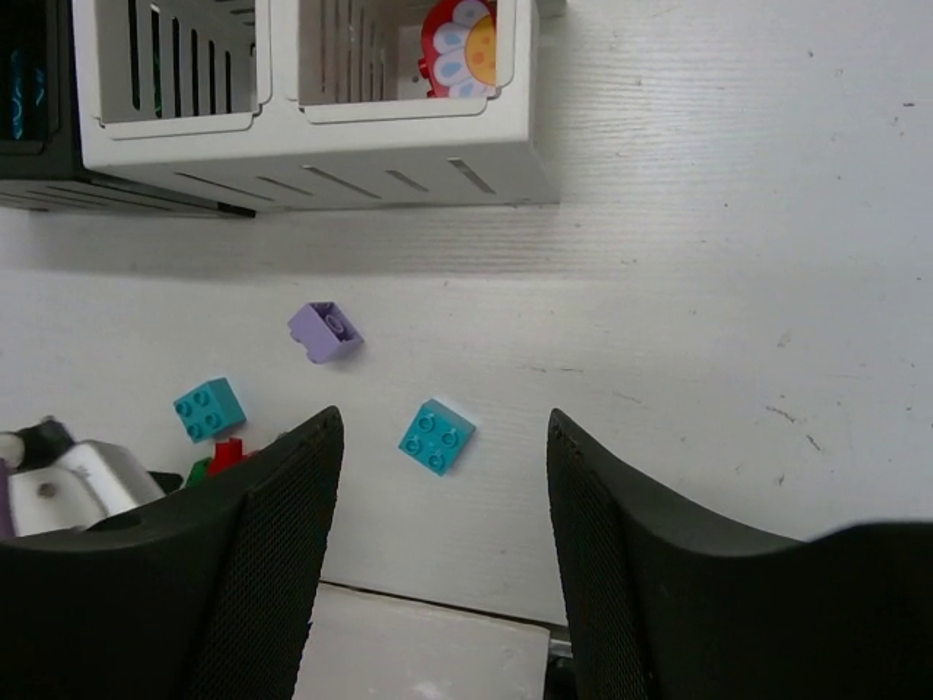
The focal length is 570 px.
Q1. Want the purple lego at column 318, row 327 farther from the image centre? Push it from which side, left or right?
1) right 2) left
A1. 1

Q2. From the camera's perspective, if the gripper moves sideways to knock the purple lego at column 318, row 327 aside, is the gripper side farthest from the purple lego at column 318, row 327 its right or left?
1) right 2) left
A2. 1

